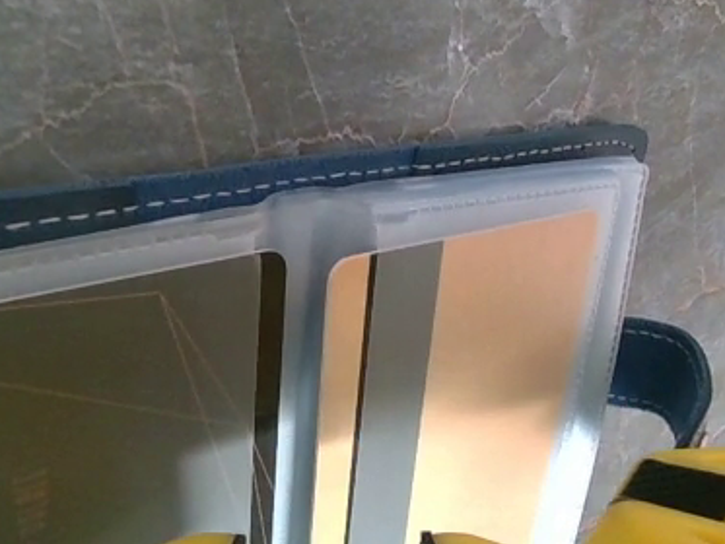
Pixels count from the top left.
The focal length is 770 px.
depth check: the surface at 673,166 beyond the surface at 123,476? Answer yes or no.
Yes
How far off is the surface at 337,379 from whoever took this picture? [cm]
10.2
Pick the nearer of the surface at 343,523 and the surface at 628,47.
surface at 343,523
Measure how far the surface at 337,379 and the surface at 673,166 are from each other. [cm]
9.9
Let me know the depth of the surface at 597,348. [cm]
14.0
Compute the depth of the surface at 490,459 in camera coordinates. [cm]
13.1
